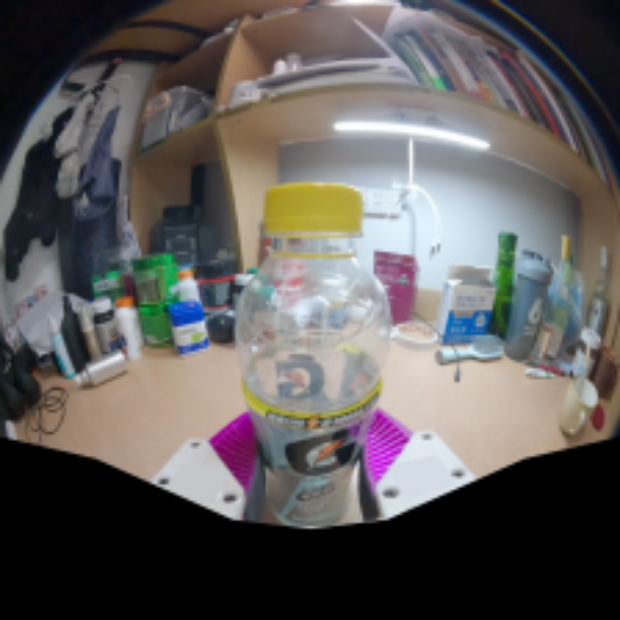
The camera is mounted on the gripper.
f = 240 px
Depth estimate for the point at (336,211), please.
1) 1.6 inches
2) 0.8 inches
3) 3.0 inches
Answer:
3
Which is closer to where the photo was taken from, the point at (220,264) or the cluttered desk seen at (153,397)?
1) the point at (220,264)
2) the cluttered desk seen at (153,397)
Answer:
2
What distance is there between the point at (336,416) and the point at (336,211)?
1) 6.4 inches
2) 4.2 inches
3) 2.8 inches
Answer:
3
I want to know how far the point at (347,491) is from the camera.
1) 5.3 inches
2) 7.7 inches
Answer:
1
The point at (280,344) vs the point at (391,283): is the first one nearer the camera?
1) Yes
2) No
Answer:
1
